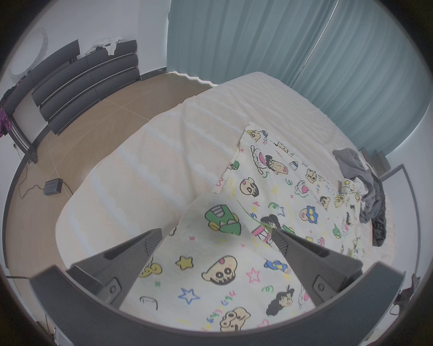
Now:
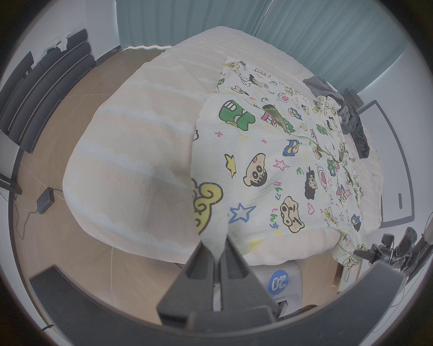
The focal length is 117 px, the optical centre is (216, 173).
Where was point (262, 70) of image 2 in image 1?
[285, 145]
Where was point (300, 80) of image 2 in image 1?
[330, 153]
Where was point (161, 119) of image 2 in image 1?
[130, 226]
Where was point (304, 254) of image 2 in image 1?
out of view
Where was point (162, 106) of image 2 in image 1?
[137, 206]
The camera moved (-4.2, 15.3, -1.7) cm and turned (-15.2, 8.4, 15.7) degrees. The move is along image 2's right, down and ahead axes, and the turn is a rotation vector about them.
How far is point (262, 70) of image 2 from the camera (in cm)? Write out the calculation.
In image 1: (285, 145)
Lens distortion: too large to triangulate
Estimated depth ≈ 30.3 cm
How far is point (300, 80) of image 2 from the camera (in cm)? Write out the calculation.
In image 1: (330, 153)
Lens distortion: too large to triangulate
Estimated depth ≈ 41.4 cm
